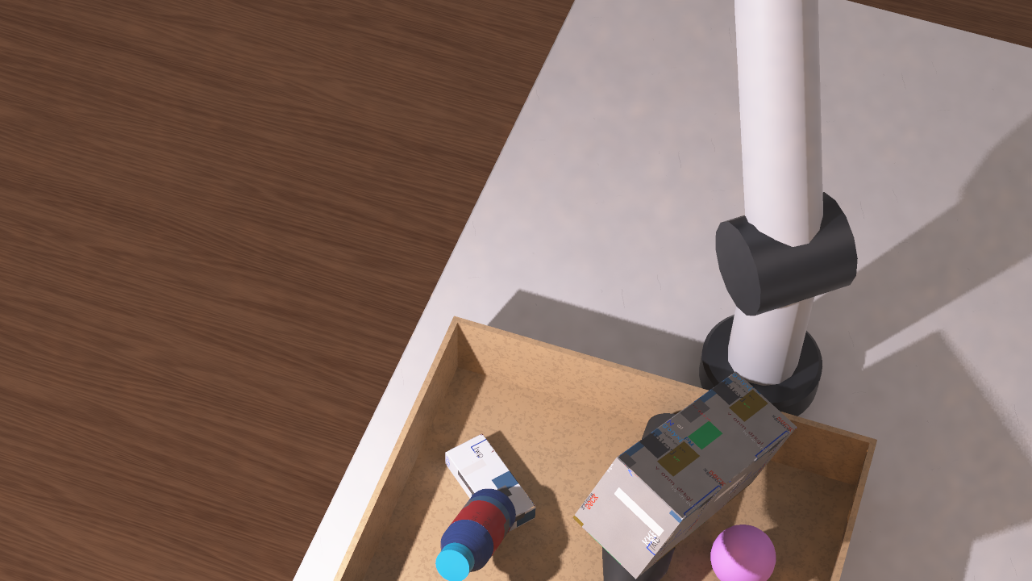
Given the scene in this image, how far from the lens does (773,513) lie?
1715 mm

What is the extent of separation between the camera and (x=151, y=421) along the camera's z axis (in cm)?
277.8

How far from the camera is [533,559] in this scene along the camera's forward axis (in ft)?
5.51

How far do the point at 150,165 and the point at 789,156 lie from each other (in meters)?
1.72

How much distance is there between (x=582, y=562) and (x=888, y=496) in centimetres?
29.1

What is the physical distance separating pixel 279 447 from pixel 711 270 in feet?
3.45

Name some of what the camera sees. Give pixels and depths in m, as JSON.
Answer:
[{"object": "box", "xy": [683, 474], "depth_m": 1.522}]

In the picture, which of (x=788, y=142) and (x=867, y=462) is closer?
(x=788, y=142)

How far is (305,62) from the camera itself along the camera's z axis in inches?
127.19

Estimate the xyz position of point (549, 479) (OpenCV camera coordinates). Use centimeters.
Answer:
(3.1, 17.3, 173.0)

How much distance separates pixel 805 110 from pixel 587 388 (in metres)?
0.36

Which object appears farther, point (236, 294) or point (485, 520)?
point (236, 294)

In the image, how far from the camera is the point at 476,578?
5.466 feet

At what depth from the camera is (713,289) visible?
1873 mm

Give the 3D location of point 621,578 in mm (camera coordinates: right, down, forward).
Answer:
(90, 246, 1616)

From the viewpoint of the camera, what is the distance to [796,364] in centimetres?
177.0

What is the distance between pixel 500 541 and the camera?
5.345 ft

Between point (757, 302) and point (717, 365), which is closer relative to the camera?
point (757, 302)
